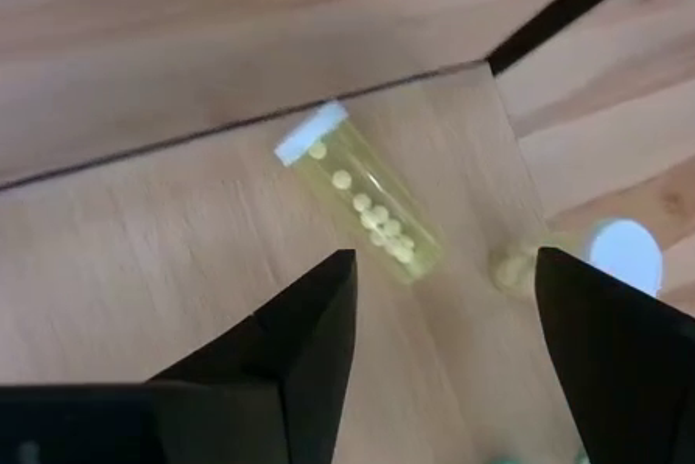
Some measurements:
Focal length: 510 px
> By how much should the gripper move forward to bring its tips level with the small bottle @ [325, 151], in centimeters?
7.5
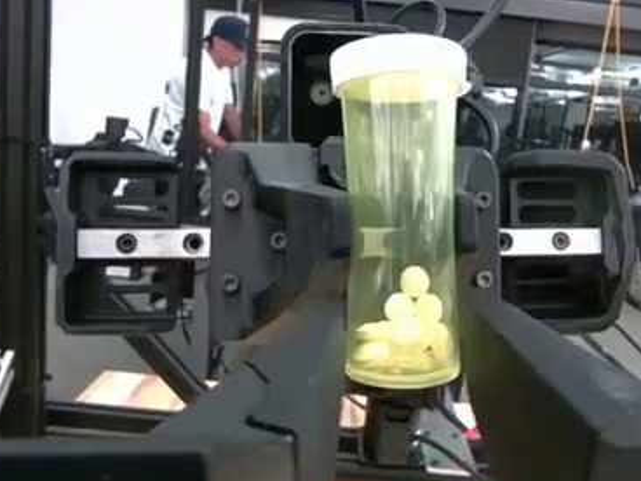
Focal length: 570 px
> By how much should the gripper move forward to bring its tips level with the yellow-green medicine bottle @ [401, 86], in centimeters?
0.8
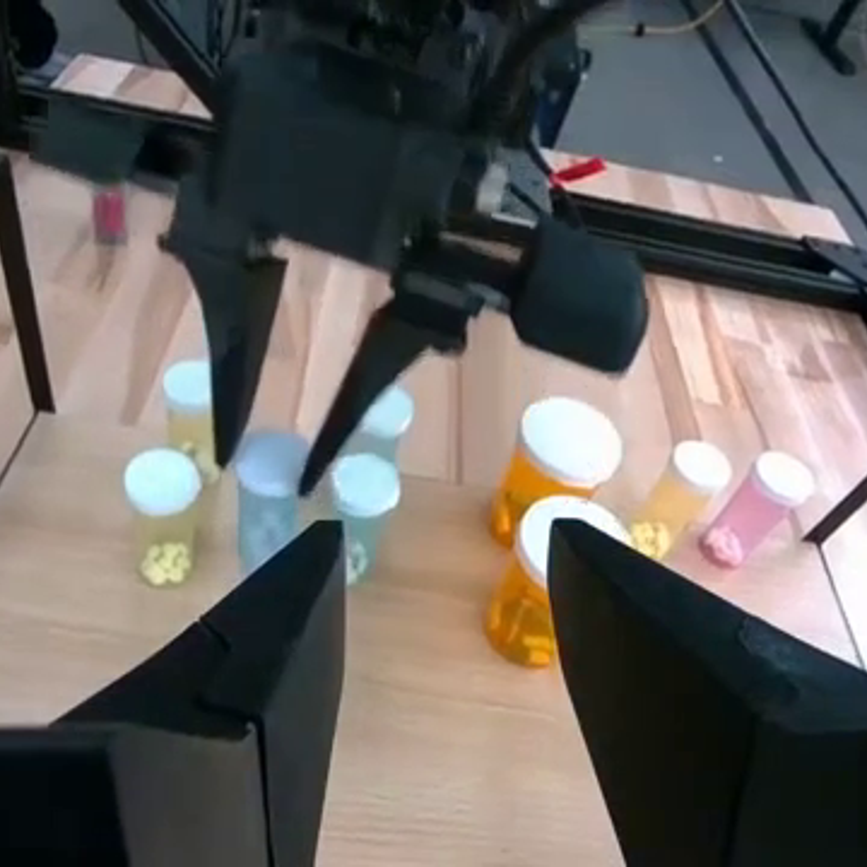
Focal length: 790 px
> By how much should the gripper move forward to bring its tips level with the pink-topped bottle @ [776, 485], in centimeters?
21.9
